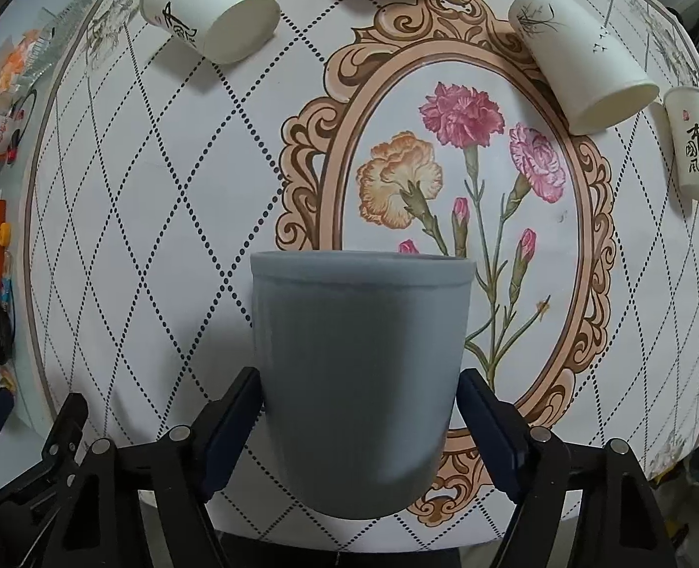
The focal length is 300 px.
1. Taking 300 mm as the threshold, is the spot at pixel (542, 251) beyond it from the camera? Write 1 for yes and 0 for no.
0
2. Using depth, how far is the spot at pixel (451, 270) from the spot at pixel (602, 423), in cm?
21.6 cm
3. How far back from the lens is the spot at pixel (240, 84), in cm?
15.1 cm
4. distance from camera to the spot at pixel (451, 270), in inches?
3.3 in
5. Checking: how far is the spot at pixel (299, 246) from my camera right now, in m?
0.159 m
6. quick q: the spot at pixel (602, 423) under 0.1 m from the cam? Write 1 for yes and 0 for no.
0
